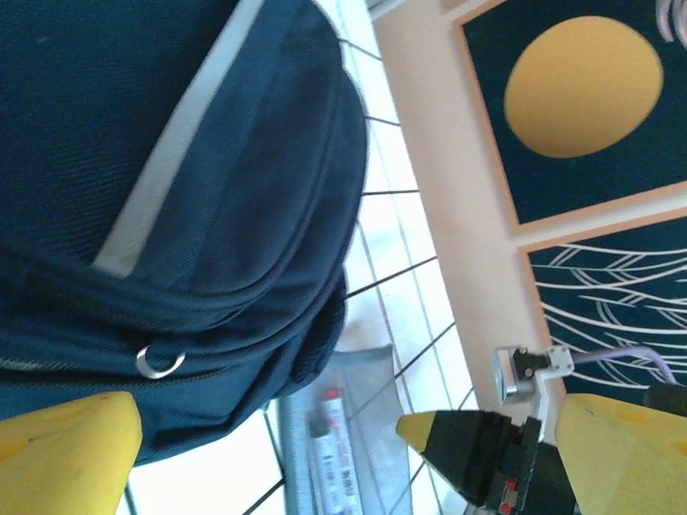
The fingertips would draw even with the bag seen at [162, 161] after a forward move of 7.5cm.
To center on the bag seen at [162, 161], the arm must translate left.
